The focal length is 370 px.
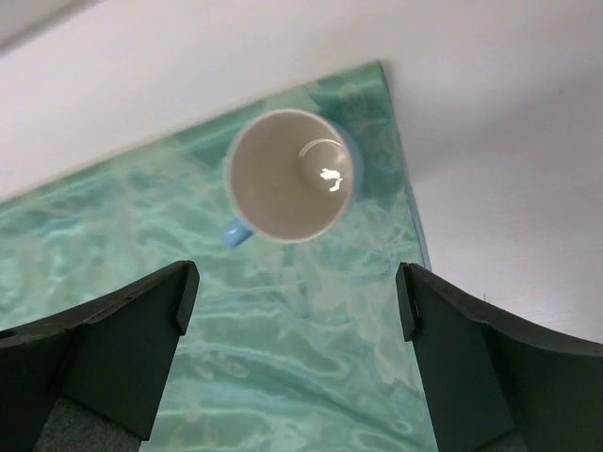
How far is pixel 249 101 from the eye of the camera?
32.5 centimetres

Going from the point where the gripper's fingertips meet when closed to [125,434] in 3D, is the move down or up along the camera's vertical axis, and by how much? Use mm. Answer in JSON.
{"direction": "down", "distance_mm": 38}

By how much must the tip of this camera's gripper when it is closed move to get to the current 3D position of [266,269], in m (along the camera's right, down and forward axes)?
(-0.036, 0.025, 0.203)

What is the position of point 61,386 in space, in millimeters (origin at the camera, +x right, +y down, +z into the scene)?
(-50, 33, 74)

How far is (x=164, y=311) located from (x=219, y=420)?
339mm

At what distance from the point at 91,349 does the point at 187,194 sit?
29.1cm

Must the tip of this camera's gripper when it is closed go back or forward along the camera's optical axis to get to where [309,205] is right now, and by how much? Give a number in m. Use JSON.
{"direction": "forward", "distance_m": 0.152}

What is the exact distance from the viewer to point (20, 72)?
1.286 ft

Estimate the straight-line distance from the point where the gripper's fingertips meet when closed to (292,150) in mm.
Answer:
171

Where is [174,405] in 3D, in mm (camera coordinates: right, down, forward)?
(-155, 209, 420)

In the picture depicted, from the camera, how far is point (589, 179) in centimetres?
26.6

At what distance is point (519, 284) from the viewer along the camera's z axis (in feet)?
0.96

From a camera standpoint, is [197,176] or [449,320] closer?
[449,320]

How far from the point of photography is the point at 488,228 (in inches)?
11.50

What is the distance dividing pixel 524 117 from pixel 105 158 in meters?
0.39

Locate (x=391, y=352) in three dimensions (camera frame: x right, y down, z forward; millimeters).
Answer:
(74, 118, 335)

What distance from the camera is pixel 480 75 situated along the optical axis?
0.892ft

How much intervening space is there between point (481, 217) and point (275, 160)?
0.17 meters

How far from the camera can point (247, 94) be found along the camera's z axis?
12.78 inches

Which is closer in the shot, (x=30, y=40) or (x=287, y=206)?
(x=287, y=206)

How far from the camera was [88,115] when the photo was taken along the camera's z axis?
37.7cm

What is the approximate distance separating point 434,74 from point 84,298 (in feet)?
1.44

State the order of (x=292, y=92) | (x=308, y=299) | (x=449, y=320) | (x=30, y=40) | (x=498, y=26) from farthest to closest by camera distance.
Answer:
(x=30, y=40) > (x=308, y=299) > (x=292, y=92) > (x=498, y=26) > (x=449, y=320)

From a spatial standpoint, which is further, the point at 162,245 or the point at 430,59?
the point at 162,245

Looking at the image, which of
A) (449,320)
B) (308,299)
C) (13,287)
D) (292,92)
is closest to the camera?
(449,320)

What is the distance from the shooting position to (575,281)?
28.2 centimetres

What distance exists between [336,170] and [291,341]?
17.0cm
